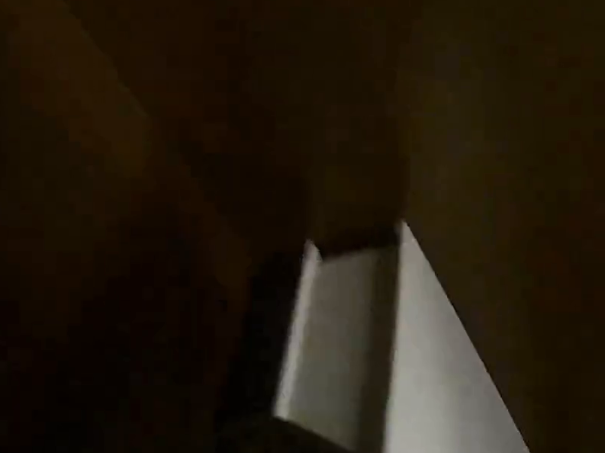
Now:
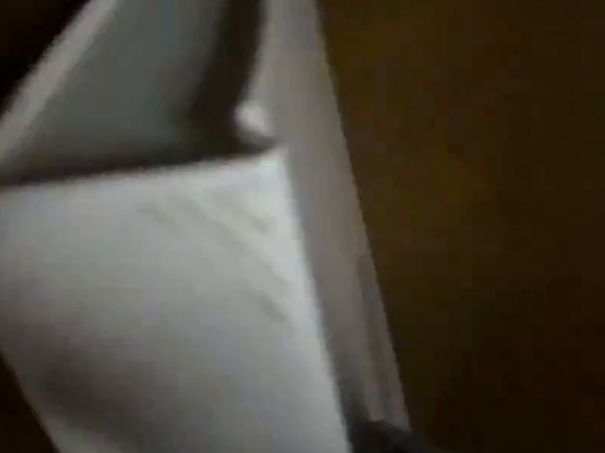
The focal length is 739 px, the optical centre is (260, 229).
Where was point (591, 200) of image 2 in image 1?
[601, 84]
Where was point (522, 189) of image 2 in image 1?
[504, 84]
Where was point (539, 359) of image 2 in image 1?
[562, 291]
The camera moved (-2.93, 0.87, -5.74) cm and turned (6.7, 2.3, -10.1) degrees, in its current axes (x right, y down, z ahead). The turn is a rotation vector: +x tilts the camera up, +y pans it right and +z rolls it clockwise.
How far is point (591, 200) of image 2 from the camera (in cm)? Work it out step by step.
Same point in image 1: (601, 84)
Lens distortion: too large to triangulate
Depth ≈ 21.8 cm
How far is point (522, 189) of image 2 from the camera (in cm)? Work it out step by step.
Same point in image 1: (504, 84)
Lens distortion: small
Without the rotation = (504, 84) rotated by (-6.7, -2.3, 10.1) degrees = (482, 214)
Parallax in x = 482 − 522 = -40 px
Pixels from centre = 482 − 260 = 222 px
Depth = (focal length × move right − pixels from centre × move ahead) ÷ parallax = (739 × (-2.93) − 222 × (-5.74)) ÷ (-40) = (-2165.27 − (-1274.28)) ÷ (-40) = -890.99 ÷ (-40) = 22.3 cm
